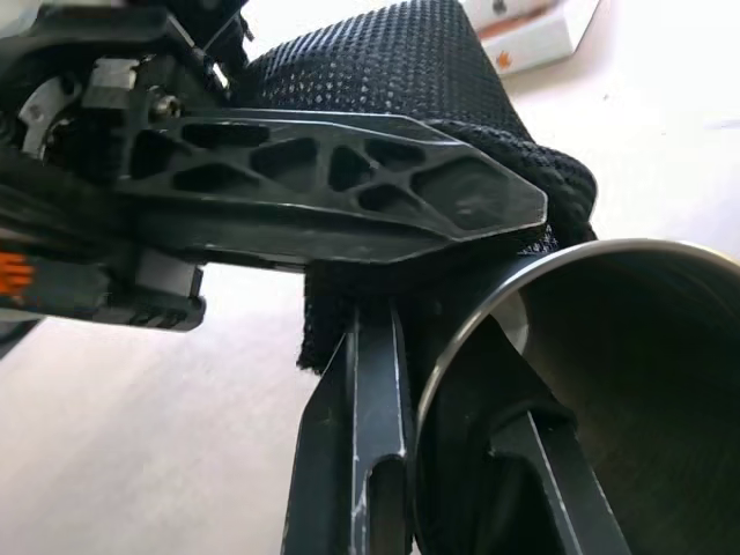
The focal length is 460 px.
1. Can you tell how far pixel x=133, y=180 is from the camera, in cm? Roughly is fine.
It's roughly 8 cm from the lens.
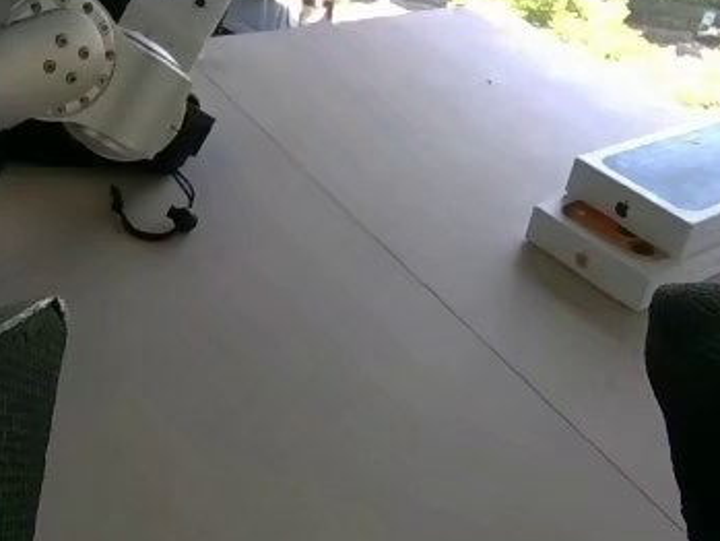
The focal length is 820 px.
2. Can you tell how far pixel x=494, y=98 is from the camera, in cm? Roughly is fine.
It's roughly 73 cm from the lens.
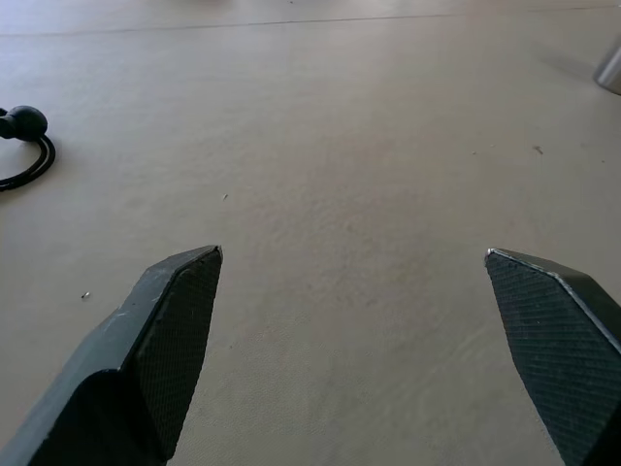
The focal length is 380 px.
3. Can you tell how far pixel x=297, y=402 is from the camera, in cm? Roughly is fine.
It's roughly 12 cm from the lens.
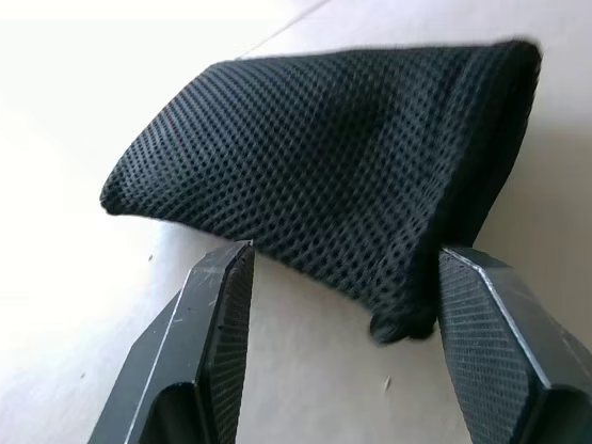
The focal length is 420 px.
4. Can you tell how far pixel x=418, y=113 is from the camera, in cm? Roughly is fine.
It's roughly 12 cm from the lens.
